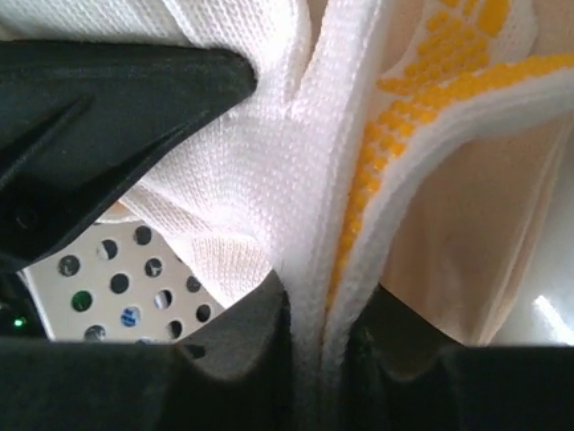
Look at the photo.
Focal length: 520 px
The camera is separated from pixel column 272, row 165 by 0.11 m.
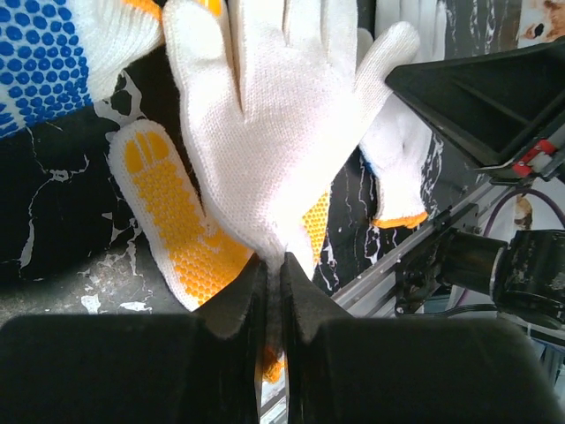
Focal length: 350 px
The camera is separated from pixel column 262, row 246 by 0.13 m.
